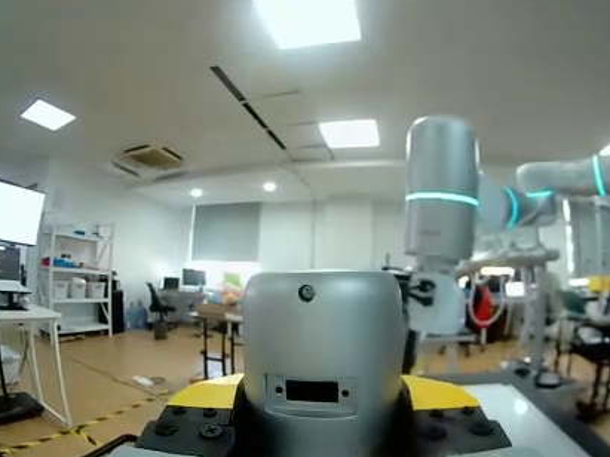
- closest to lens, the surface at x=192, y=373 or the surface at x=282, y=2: the surface at x=282, y=2
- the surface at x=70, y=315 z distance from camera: 357 centimeters
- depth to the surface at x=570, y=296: 175 centimeters
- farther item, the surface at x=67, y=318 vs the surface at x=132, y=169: the surface at x=132, y=169
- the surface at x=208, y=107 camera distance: 286 centimeters
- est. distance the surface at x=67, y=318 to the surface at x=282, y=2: 469 centimeters
